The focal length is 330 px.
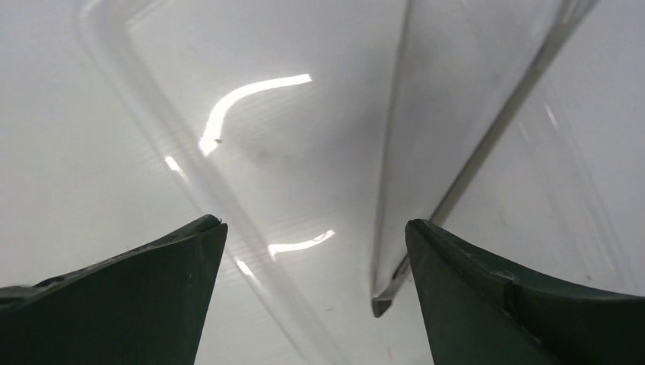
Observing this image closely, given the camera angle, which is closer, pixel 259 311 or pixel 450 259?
pixel 450 259

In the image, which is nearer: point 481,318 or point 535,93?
point 481,318

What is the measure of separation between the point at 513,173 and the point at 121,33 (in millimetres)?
289

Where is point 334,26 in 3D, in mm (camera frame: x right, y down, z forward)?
(9, -101, 214)

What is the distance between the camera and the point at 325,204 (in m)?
0.245

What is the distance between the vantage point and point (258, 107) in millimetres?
229

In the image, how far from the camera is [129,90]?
8.95 inches

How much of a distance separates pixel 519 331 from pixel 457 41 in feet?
0.654

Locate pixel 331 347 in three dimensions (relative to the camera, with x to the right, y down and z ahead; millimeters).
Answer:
(10, 141, 278)

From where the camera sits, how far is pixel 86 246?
25.9 cm

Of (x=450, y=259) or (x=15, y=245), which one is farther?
(x=15, y=245)

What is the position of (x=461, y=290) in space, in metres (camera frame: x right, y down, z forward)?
(0.040, 0.031, 0.092)

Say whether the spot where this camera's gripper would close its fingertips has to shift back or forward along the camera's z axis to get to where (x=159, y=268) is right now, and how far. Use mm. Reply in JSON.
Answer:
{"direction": "back", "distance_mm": 60}

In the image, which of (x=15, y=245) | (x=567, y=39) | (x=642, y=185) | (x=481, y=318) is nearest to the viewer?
(x=481, y=318)

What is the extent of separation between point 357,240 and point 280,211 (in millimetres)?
63

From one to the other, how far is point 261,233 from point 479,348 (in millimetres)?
191

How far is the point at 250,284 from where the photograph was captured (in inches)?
10.40

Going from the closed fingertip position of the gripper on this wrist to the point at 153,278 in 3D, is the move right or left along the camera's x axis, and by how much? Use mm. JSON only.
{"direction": "left", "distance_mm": 41}

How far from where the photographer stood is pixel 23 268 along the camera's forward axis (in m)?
0.264

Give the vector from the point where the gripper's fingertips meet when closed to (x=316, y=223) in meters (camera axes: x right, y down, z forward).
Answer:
(0.000, 0.014, 0.100)

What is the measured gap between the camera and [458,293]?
3.71 inches

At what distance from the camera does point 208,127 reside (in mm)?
233

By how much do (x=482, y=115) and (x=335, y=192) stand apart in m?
0.116

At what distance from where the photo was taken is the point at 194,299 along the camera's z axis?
11.4 centimetres

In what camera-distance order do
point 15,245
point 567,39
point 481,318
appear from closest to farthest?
point 481,318
point 567,39
point 15,245

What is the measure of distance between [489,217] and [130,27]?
0.286m

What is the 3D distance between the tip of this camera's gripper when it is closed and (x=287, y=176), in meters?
0.096
